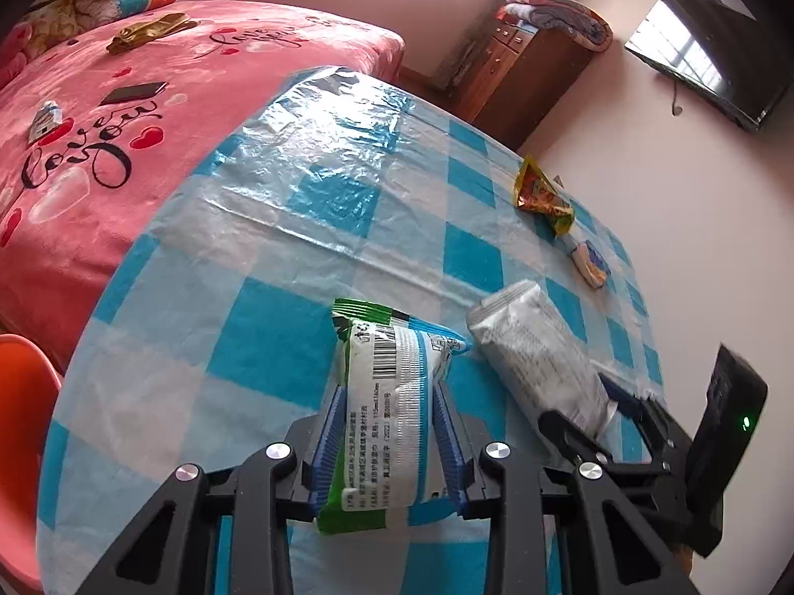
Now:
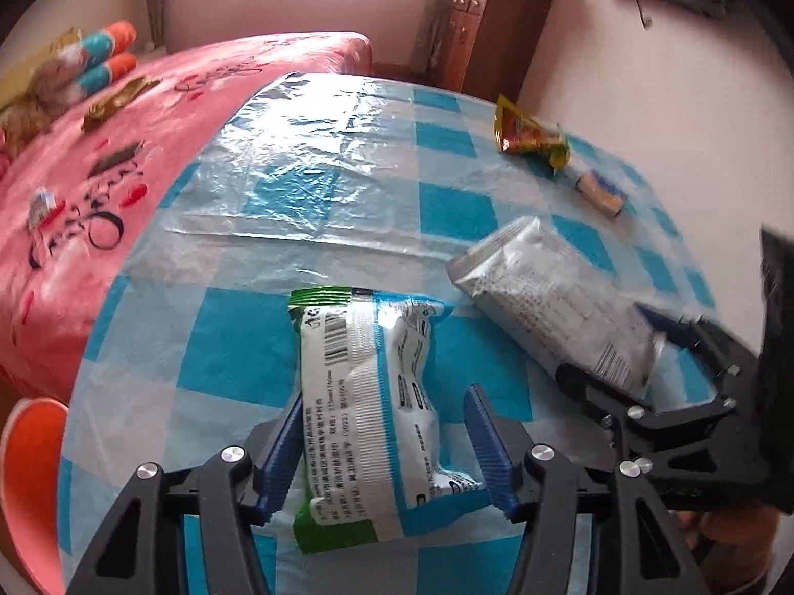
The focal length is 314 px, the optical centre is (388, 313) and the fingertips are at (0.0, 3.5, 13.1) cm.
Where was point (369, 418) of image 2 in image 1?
[408, 429]
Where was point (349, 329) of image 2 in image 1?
[398, 351]
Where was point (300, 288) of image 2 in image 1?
[342, 298]
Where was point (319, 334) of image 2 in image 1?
[369, 349]
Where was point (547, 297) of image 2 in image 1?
[537, 356]
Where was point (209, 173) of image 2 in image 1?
[255, 152]
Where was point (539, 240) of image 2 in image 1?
[538, 306]
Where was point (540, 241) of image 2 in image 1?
[538, 307]
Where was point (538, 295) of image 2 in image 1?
[531, 354]
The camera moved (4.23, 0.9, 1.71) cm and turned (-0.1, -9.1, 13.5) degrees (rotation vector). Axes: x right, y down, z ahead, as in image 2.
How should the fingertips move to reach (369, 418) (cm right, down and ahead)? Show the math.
In image 1: (408, 429)
Lens distortion: small
Corrected for the turn = (408, 429) rotated by (0.1, 9.1, -13.5) degrees = (486, 418)
Parallax in x = 486 - 369 = 117 px
Pixels from centre = 486 - 388 = 98 px
Depth = (focal length · move right - pixels from centre · move ahead) / parallax = (314 · 4.23 - 98 · 1.71) / 117 = (1328.22 - 167.58) / 117 = 1160.64 / 117 = 9.9 cm
Right of the camera ≈ -0.6 cm
Down from the camera ≈ 3.5 cm
Offset = (right, down, depth) - fingertips = (-0.6, 3.5, 9.9) - (0.0, 3.5, 13.1) = (-0.6, 0.0, -3.2) cm
Would closing now pinch that exact spot? maybe
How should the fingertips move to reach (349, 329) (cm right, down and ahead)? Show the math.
In image 1: (398, 351)
Lens distortion: small
Corrected for the turn = (398, 351) rotated by (0.1, 9.1, -13.5) degrees = (457, 342)
Parallax in x = 457 - 349 = 108 px
Pixels from centre = 457 - 388 = 69 px
Depth = (focal length · move right - pixels from centre · move ahead) / parallax = (314 · 4.23 - 69 · 1.71) / 108 = (1328.22 - 117.99) / 108 = 1210.23 / 108 = 11.2 cm
Right of the camera = (x - centre x) · depth / focal length = (349 - 388) · 11.2 / 314 = -1.4 cm
Down from the camera = (y - centre y) · depth / focal length = (329 - 313) · 11.2 / 314 = 0.6 cm
Offset = (right, down, depth) - fingertips = (-1.4, 0.6, 11.2) - (0.0, 3.5, 13.1) = (-1.4, -2.9, -1.9) cm
Would closing now pinch that exact spot? no
